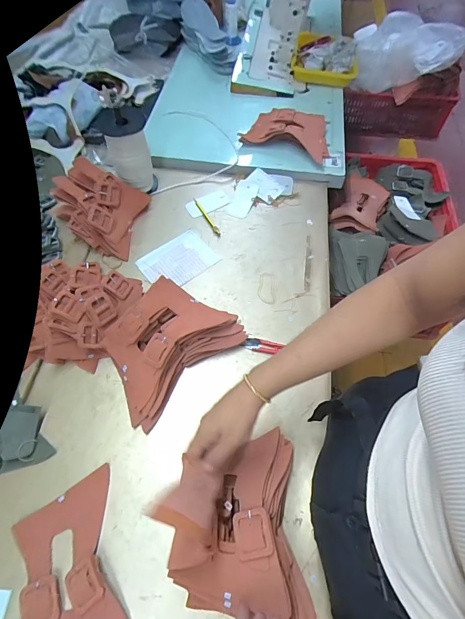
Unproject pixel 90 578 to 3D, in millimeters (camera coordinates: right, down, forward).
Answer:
(-188, 356, 442)

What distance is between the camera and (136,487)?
1.718ft

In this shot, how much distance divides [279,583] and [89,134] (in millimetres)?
995

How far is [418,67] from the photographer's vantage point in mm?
1258

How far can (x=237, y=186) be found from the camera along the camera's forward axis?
0.811 meters

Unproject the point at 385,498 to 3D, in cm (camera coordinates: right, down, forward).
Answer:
(13.4, 16.5, 29.3)

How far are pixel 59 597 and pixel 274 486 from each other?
0.320 m

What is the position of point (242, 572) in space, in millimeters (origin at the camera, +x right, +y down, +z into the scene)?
(12, 323, 411)

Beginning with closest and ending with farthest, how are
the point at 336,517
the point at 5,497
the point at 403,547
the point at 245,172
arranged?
the point at 403,547
the point at 336,517
the point at 5,497
the point at 245,172

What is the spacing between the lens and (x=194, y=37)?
3.406 ft

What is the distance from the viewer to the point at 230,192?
81.5 centimetres

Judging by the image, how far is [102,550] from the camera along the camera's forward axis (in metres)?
0.478

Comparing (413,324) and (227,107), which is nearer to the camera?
(413,324)

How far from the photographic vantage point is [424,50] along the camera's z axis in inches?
49.06

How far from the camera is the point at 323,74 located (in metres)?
0.977

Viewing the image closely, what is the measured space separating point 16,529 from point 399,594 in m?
0.499

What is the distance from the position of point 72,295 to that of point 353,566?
1.803ft

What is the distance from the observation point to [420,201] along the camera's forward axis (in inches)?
41.20

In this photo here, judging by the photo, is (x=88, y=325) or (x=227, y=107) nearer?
(x=88, y=325)

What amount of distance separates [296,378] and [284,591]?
0.257 metres

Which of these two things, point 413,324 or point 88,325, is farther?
point 88,325

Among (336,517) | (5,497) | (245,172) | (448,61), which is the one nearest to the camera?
(336,517)

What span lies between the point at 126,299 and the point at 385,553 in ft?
1.750
